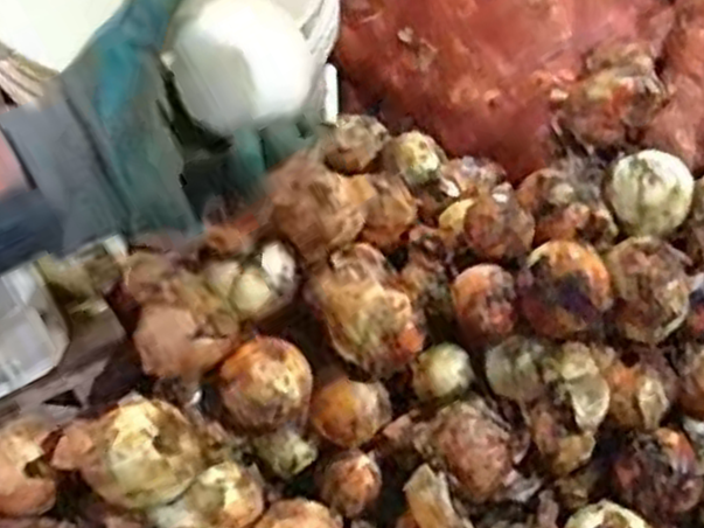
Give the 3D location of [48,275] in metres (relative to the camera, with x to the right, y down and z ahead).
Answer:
(-0.287, 0.011, 0.867)

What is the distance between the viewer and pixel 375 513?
884 mm

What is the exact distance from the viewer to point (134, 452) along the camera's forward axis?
773 millimetres

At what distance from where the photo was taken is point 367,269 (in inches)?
35.53

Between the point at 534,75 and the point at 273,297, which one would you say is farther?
the point at 534,75

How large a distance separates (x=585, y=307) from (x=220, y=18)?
1.369 ft

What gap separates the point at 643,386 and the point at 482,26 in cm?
47.0

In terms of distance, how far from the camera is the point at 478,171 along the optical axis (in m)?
0.951

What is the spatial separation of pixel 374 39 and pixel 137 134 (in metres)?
0.600

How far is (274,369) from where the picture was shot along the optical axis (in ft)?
2.744

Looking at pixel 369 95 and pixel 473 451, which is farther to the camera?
pixel 369 95

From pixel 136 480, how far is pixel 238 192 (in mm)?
339

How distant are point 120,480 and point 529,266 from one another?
1.324ft

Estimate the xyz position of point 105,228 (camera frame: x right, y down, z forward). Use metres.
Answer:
(-0.136, -0.020, 0.505)

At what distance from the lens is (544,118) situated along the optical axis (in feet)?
3.181

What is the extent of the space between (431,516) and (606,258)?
11.47 inches

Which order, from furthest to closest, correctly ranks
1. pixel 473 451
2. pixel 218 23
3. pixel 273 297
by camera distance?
1. pixel 273 297
2. pixel 473 451
3. pixel 218 23

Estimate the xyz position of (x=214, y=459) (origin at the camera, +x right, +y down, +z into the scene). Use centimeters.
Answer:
(-13.2, 18.8, 86.0)

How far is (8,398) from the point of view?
830mm

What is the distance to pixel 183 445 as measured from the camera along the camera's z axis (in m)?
0.790

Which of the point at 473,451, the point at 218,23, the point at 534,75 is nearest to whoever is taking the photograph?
the point at 218,23

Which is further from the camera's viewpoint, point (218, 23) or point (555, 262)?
point (555, 262)

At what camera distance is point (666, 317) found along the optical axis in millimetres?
773
